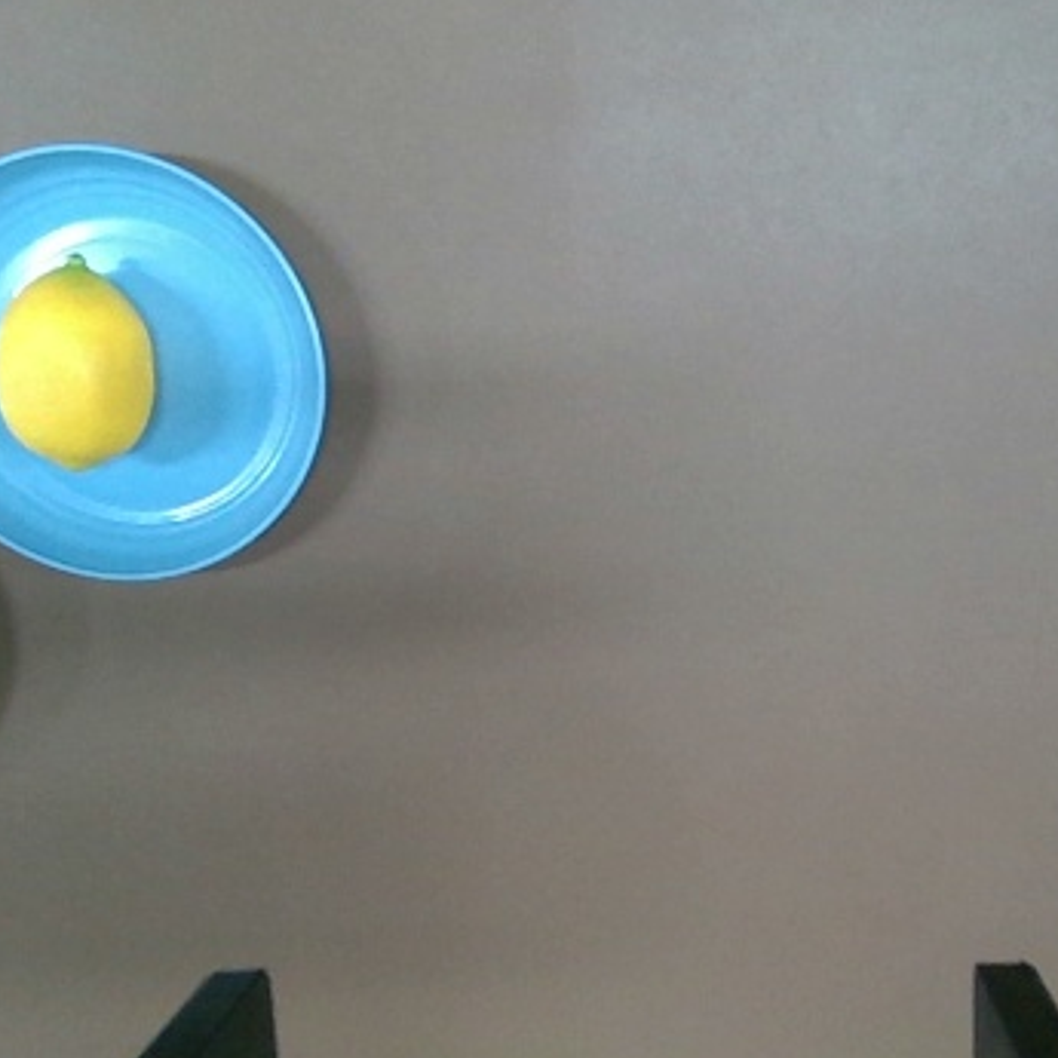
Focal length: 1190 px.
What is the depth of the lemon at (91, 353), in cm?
53.0
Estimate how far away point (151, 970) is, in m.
0.654
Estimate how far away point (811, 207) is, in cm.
55.8
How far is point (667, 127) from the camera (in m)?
0.547
